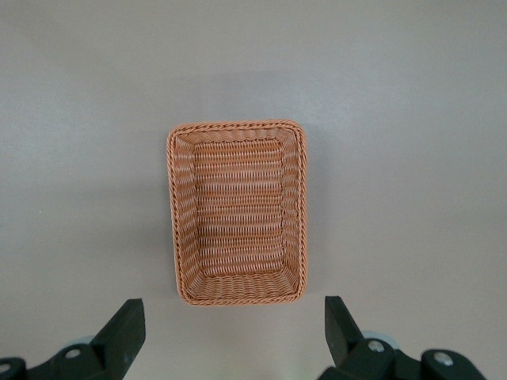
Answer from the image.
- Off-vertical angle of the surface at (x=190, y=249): 24°
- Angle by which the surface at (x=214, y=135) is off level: 64°
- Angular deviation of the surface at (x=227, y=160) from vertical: 89°
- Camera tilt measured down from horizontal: 81°
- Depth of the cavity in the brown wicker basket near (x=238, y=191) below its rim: 0.055 meters
